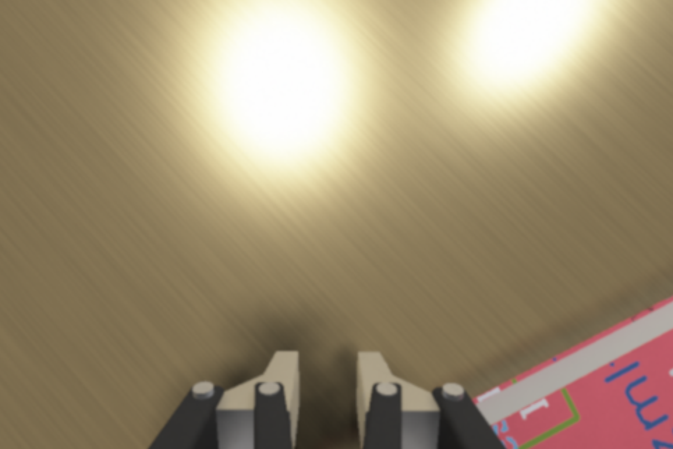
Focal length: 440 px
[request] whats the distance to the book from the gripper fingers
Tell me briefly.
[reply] About 8.8 centimetres.
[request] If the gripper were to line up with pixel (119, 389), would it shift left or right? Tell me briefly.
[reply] Left, I think.
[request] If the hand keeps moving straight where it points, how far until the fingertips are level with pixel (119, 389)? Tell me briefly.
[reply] 0.8 centimetres in the pointing direction.
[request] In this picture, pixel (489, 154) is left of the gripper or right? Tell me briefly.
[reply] From what I can see, right.
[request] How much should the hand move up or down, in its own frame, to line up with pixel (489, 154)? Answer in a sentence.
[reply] Shift 5.7 centimetres up to line up.
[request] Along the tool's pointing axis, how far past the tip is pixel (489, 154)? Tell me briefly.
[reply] 5.6 centimetres along the approach axis.
